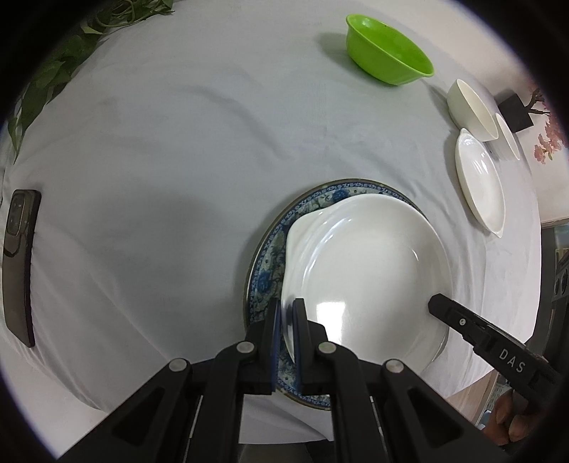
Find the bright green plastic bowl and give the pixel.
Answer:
(389, 49)

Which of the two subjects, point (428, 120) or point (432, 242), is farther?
point (428, 120)

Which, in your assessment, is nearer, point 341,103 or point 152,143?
point 152,143

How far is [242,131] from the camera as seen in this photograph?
0.143 metres

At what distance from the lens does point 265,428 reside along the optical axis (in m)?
0.123

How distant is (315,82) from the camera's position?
0.529 ft

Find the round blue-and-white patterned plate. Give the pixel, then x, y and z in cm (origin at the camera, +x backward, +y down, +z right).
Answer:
(265, 281), at (-12.8, 2.1, -1.2)

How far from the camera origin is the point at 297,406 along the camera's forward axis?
0.416 feet

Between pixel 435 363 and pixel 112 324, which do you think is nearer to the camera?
pixel 112 324

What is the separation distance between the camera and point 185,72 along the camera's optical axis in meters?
0.137

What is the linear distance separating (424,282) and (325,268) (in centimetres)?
9.3

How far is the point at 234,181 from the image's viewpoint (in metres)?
0.138

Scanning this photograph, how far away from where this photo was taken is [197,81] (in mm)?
139

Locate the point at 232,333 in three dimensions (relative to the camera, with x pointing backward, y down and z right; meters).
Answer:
(-0.127, 0.056, -0.033)

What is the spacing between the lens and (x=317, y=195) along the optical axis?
141mm

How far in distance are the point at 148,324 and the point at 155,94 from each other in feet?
0.608

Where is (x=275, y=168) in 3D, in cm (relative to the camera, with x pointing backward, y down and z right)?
(-14.5, -5.3, -0.7)

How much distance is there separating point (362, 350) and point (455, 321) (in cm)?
7.5

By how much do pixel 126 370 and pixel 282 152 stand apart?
0.198m
